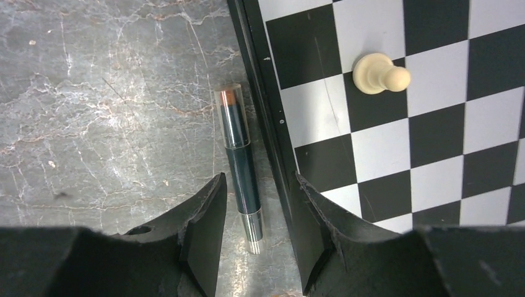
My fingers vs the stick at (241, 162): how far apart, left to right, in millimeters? Estimate: 11 mm left.
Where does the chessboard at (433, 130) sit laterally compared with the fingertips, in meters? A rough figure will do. About 0.11 m right.
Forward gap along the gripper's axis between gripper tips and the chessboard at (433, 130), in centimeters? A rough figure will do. Estimated 3 cm.
